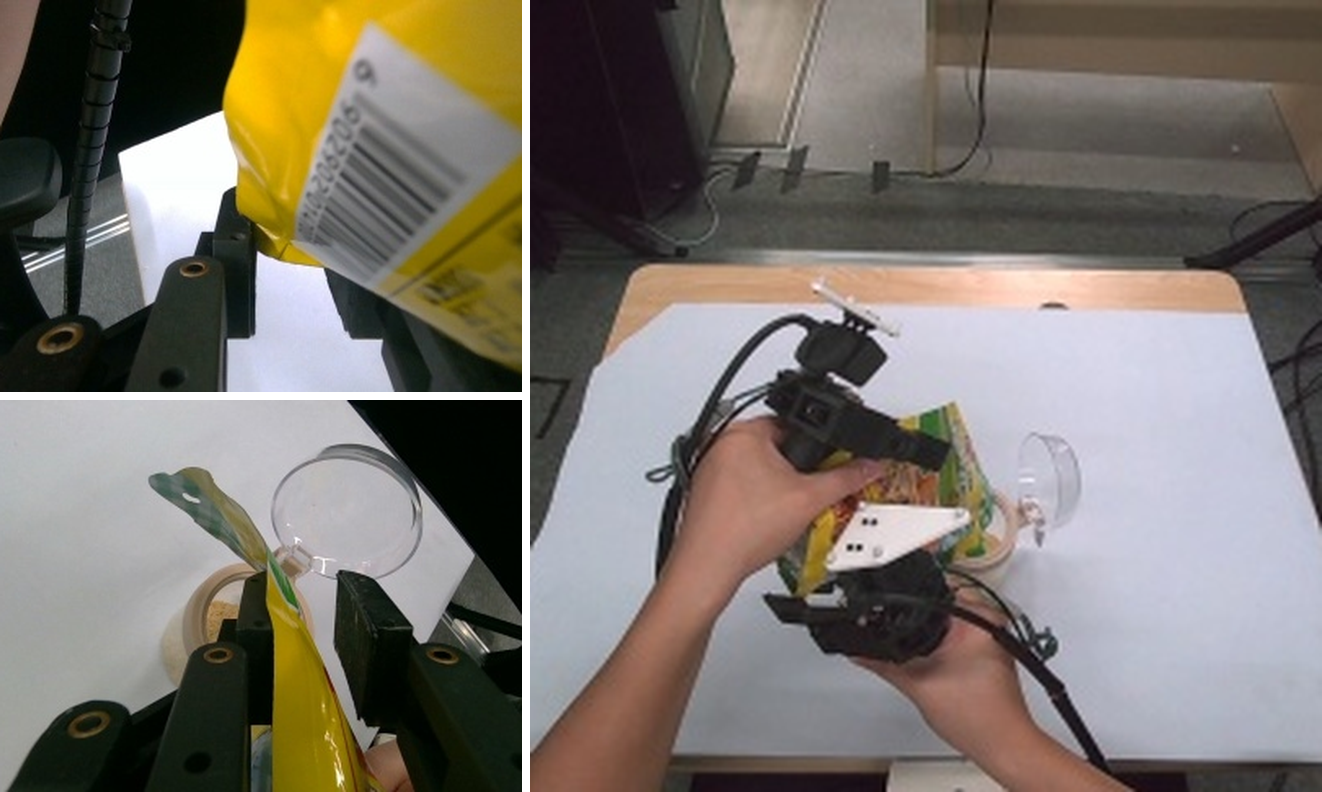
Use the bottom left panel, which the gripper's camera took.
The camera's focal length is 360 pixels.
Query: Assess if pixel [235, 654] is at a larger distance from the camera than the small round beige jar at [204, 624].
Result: No
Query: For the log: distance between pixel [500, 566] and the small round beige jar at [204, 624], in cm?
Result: About 131.0 centimeters
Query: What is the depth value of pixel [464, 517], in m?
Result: About 1.095 meters
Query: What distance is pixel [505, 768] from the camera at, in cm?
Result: About 4.8 centimeters
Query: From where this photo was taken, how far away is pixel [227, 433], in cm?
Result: About 35.4 centimeters
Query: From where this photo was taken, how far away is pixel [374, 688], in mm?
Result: About 81 millimeters
